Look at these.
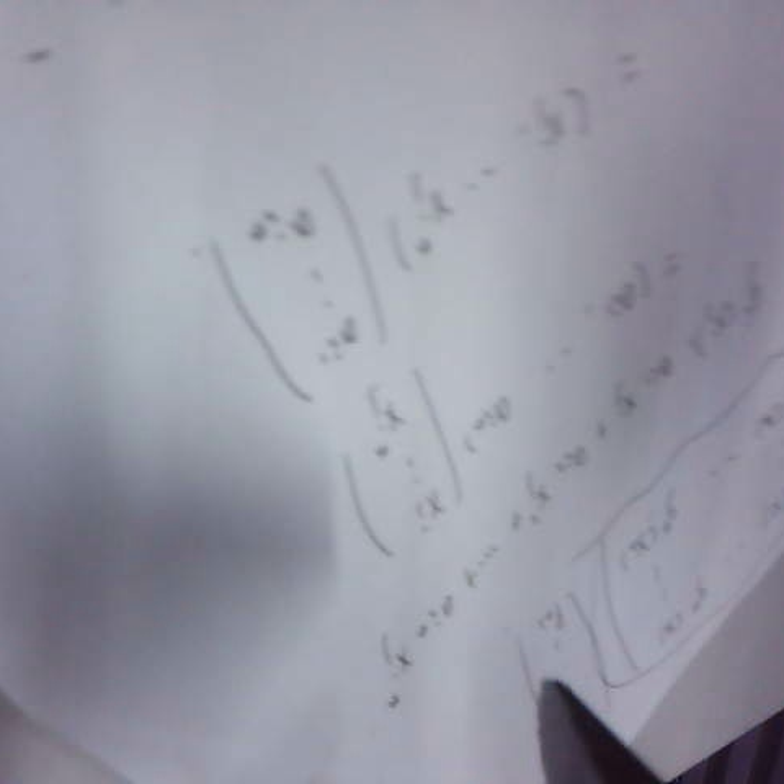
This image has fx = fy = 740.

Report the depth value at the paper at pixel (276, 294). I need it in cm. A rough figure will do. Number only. 11
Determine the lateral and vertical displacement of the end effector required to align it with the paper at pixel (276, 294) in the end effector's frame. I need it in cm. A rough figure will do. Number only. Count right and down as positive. [+0, -4]
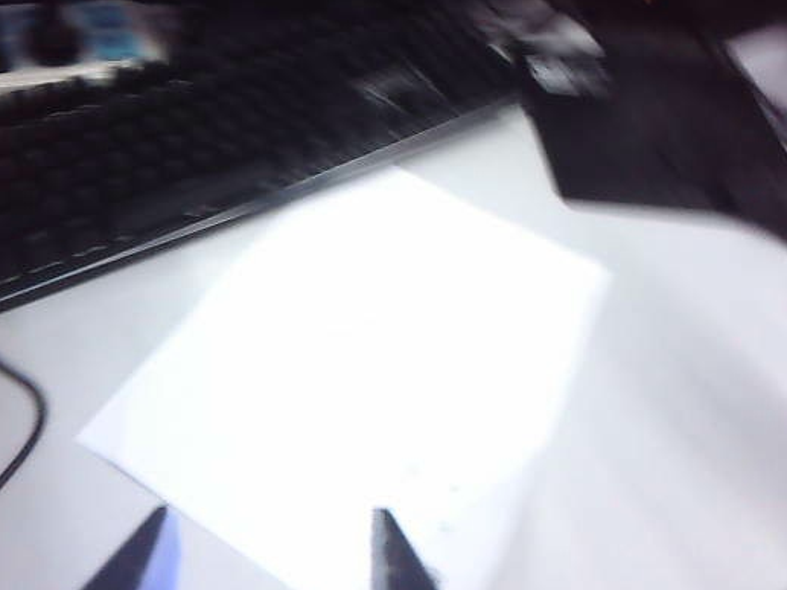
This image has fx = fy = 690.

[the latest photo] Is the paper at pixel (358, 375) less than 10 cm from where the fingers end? No
